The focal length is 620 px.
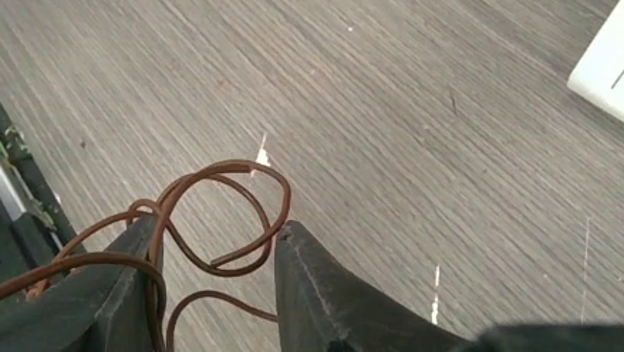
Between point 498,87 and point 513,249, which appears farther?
point 498,87

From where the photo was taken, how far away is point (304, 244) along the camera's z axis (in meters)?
0.13

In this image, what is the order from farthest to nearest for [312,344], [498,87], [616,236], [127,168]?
[127,168] > [498,87] > [616,236] > [312,344]

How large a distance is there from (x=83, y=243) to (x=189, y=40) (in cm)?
12.7

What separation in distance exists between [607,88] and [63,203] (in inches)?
10.23

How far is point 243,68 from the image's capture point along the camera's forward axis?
1.068ft

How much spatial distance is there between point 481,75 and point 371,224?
0.283 feet

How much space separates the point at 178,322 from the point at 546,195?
170 millimetres

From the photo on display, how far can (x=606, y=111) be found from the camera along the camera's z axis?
252mm

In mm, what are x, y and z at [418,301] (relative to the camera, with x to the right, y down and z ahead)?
(43, 52, 265)

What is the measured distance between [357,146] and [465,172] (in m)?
0.05

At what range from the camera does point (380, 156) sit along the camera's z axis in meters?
0.29

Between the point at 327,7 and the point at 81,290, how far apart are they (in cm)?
26.1

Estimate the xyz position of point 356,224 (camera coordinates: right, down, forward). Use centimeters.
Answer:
(1.9, 2.2, 28.2)

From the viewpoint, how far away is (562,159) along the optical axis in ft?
0.90

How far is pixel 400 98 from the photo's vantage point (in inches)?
11.81

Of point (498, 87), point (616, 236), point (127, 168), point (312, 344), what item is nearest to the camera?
point (312, 344)

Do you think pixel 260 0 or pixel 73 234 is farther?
pixel 260 0

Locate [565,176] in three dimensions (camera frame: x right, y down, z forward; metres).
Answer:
(0.104, 0.000, 0.272)

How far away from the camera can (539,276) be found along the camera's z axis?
26.0 cm

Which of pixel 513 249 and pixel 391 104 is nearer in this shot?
pixel 513 249

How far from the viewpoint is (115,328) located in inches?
3.34

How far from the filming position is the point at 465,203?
276 millimetres
